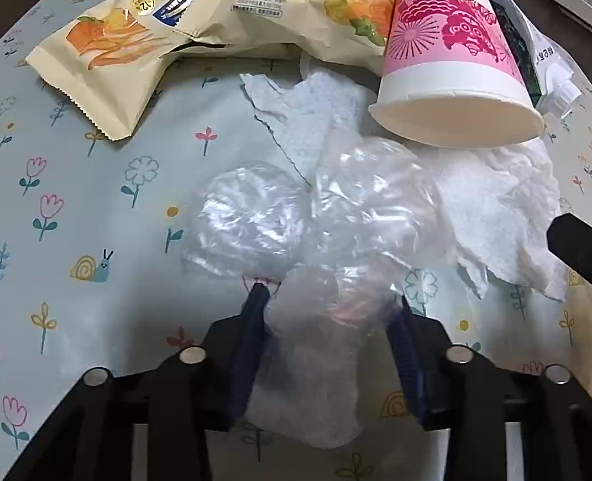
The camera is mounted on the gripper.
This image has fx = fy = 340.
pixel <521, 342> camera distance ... 14 centimetres.
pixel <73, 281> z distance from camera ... 12 centimetres.
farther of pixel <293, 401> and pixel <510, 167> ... Pixel <510, 167>.
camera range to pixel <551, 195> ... 15 centimetres.
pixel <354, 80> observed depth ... 17 centimetres.
